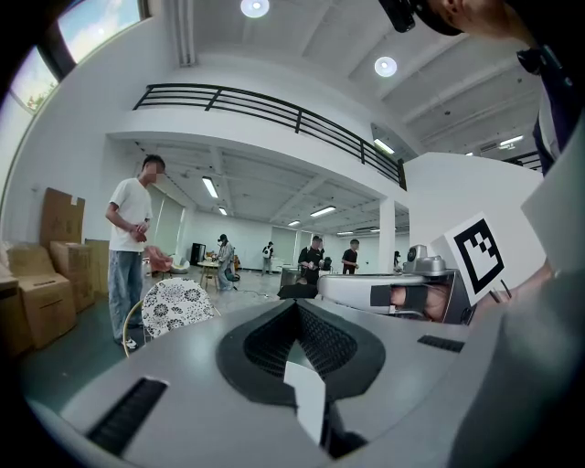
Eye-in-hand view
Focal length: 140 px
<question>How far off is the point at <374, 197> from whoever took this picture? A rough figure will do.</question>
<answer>The point at <374, 197> sits about 321 cm away.</answer>
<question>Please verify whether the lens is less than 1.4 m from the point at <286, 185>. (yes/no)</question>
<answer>No.</answer>
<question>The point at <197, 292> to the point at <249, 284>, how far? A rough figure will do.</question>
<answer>Roughly 372 cm.</answer>
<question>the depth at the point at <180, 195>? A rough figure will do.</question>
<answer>Maybe 390 cm.</answer>
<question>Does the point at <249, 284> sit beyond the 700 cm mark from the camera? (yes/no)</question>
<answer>No.</answer>
